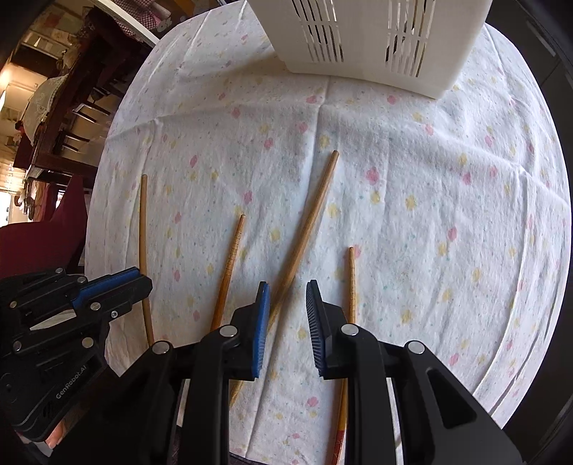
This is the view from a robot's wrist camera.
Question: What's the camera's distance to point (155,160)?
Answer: 7.4in

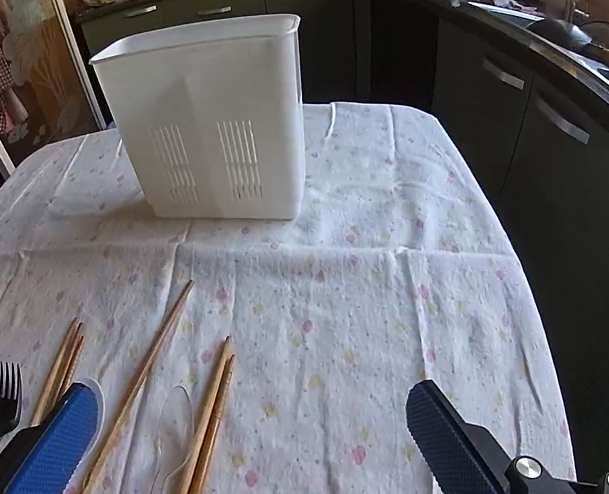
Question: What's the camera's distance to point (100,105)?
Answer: 66.3in

